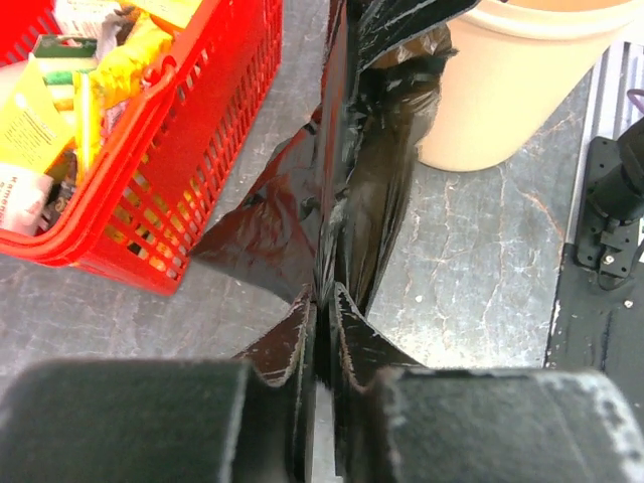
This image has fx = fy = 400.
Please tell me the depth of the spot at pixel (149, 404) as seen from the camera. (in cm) Roughly 3.2 cm from the viewpoint.
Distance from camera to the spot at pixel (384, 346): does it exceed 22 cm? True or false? false
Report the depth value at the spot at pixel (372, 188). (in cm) Around 17.7 cm.
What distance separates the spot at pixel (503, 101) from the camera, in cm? About 38.3 cm from the camera.
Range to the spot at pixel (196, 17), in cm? Close to 30.1 cm.
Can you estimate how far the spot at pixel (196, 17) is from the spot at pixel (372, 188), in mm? It's about 229 mm.
